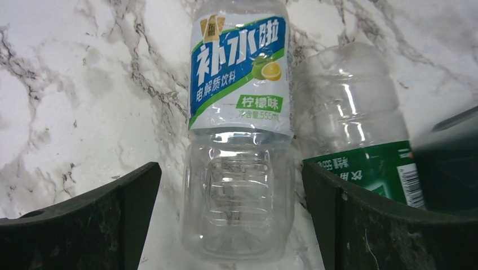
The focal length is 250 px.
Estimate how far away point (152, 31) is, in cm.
20.9
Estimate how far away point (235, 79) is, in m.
0.131
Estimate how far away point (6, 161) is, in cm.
18.7
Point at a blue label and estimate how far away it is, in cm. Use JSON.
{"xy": [224, 55], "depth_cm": 13.4}
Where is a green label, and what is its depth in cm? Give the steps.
Position in the image: (268, 103)
Opposite edges: (238, 100), (281, 104)
Size in the image = sqrt((281 - 238)**2 + (104 - 100)**2) = 43 px
True size ~ 2.3 cm
Distance = focal length * true size / size in the image = 250 * 2.3 / 43 = 13.4 cm
